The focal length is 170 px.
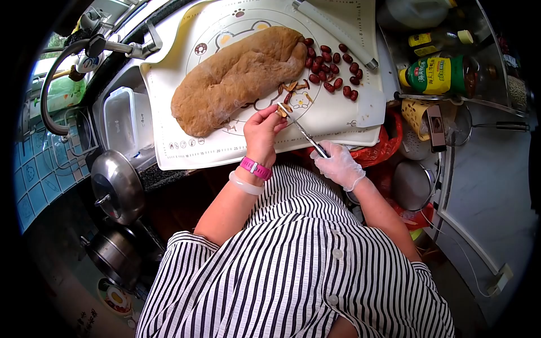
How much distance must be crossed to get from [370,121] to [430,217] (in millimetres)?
560

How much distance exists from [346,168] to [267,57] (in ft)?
0.96

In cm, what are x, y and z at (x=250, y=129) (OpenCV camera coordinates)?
(-5.8, -8.3, 33.3)

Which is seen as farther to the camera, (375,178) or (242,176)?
(375,178)

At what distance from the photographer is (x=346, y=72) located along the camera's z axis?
36.2 centimetres

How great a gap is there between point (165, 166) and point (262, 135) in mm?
359

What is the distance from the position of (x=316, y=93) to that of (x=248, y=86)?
16.6 cm

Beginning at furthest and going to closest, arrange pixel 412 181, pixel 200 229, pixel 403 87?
pixel 412 181 → pixel 403 87 → pixel 200 229

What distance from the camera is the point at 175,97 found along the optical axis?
346 mm

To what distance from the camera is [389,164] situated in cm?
76.4

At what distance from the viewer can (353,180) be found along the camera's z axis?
0.32 metres

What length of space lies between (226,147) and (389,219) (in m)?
0.41

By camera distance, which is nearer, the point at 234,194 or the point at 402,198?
the point at 234,194

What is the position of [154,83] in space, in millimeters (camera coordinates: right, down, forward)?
(-366, -255, 358)

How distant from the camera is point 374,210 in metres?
0.30

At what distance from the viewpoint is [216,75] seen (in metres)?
0.33

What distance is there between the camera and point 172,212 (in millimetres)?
806

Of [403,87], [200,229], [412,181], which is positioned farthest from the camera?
[412,181]

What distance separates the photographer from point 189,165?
44.6cm

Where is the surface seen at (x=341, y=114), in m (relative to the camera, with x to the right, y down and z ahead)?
(0.158, -0.143, 0.406)

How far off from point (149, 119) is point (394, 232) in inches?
32.31

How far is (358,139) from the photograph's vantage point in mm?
451

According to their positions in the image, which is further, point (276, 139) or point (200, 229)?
point (276, 139)
